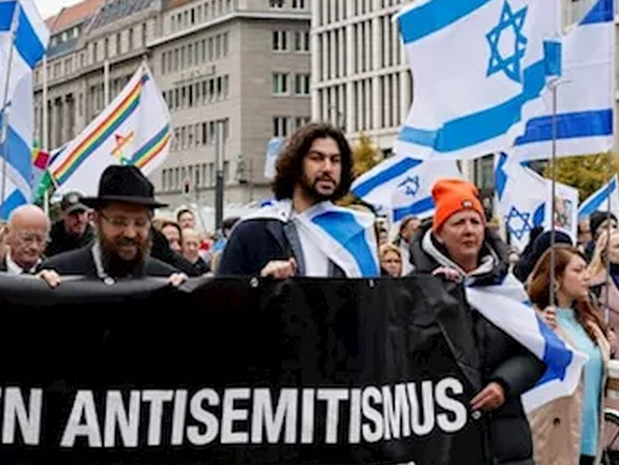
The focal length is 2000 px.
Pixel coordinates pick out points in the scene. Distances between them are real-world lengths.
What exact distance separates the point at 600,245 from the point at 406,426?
256 inches

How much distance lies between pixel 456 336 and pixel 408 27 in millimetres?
4750

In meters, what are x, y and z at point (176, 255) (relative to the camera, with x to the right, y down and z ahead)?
(-0.65, 0.11, 9.82)

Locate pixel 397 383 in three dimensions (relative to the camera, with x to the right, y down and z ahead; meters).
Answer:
(0.31, 0.53, 7.11)

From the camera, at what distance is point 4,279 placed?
21.7 feet

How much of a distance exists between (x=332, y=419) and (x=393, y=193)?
38.9 feet

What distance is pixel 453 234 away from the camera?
769cm

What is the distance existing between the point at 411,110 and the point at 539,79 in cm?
124

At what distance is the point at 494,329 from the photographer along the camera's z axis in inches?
305

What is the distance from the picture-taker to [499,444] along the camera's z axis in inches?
315

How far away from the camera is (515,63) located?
36.7 ft

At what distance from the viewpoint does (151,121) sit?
778 inches

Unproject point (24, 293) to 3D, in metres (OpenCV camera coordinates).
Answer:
(-0.95, 0.20, 6.59)

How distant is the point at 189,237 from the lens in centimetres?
1454

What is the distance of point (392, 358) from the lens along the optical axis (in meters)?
7.11

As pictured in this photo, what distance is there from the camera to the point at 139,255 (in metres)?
6.94
